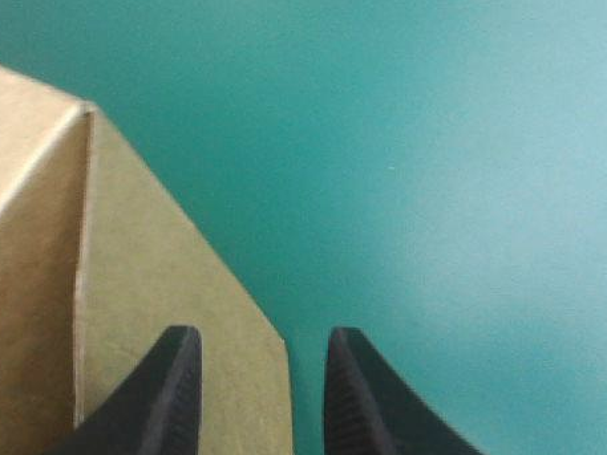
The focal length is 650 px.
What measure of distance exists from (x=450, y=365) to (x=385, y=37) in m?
0.15

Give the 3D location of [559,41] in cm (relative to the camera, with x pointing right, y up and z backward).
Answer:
(10.6, 7.8, -28.1)

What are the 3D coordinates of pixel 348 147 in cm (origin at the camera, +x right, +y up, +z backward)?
(2.1, 3.7, -30.3)

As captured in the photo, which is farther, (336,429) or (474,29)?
(474,29)

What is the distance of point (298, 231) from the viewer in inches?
11.96

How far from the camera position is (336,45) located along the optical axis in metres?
0.31

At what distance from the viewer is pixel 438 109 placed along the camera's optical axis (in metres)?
0.29

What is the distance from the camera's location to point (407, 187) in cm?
29.2

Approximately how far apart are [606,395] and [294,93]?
0.18 meters

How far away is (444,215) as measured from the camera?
0.28m

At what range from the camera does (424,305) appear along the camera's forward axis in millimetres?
282

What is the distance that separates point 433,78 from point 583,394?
0.464 ft

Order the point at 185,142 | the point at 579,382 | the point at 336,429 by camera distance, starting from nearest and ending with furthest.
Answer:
1. the point at 336,429
2. the point at 579,382
3. the point at 185,142

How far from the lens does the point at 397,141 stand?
0.972 ft

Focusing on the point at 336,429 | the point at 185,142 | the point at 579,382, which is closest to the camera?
the point at 336,429

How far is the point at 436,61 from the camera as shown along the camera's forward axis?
29.6 cm

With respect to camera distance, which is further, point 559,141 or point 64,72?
point 64,72

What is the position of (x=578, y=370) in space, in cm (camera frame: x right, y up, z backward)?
(10.3, -5.4, -26.2)

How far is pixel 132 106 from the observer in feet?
1.12

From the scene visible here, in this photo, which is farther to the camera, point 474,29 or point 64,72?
point 64,72

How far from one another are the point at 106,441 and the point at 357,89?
0.25 meters

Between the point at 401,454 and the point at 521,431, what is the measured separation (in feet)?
0.67

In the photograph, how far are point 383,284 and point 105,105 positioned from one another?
0.18m
